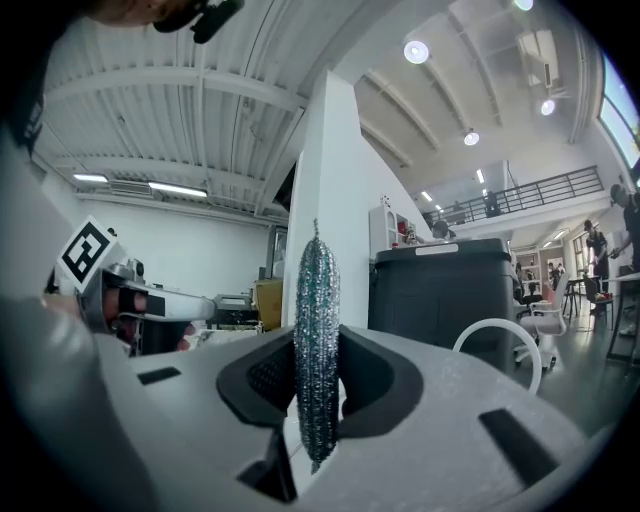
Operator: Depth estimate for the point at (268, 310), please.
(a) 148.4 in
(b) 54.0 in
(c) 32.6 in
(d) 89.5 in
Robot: (b)
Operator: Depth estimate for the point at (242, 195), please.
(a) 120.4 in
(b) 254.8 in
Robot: (a)
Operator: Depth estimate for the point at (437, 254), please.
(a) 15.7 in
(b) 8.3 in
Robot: (a)
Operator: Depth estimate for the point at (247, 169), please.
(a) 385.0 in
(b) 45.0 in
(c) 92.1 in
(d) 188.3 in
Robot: (c)
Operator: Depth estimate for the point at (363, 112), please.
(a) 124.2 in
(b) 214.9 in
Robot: (a)
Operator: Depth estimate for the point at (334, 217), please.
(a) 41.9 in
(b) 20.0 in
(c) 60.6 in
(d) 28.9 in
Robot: (b)
